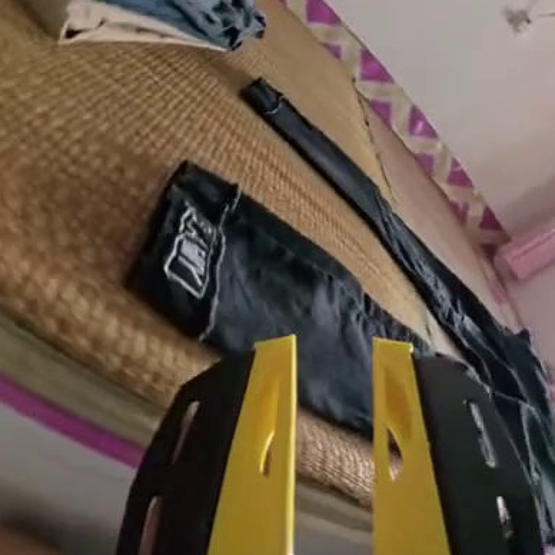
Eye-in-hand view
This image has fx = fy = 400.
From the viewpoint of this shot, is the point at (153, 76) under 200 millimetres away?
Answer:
nope
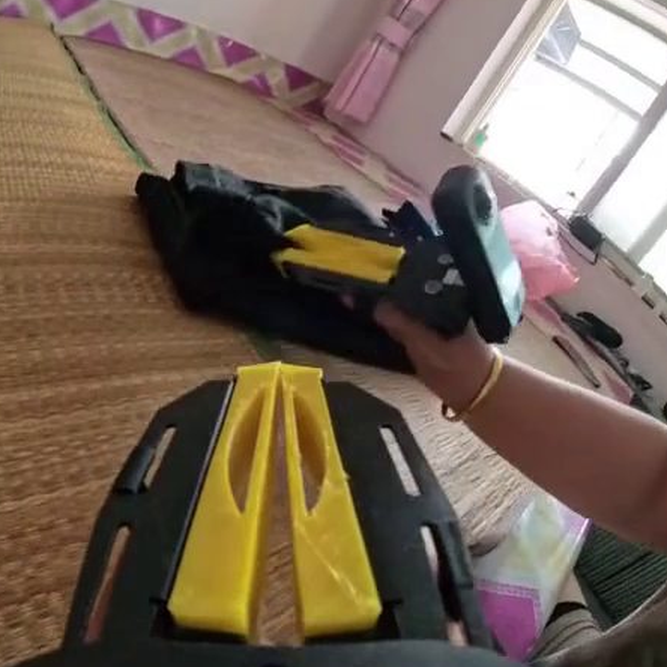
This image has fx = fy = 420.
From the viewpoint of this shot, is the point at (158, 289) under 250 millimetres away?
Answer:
nope
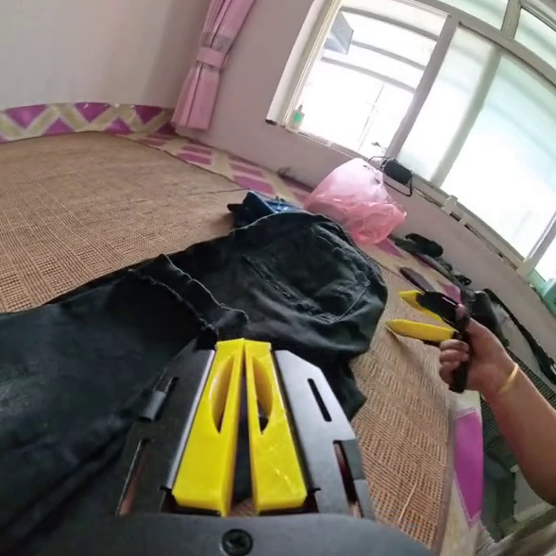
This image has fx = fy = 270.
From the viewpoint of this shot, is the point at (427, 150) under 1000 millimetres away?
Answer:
nope
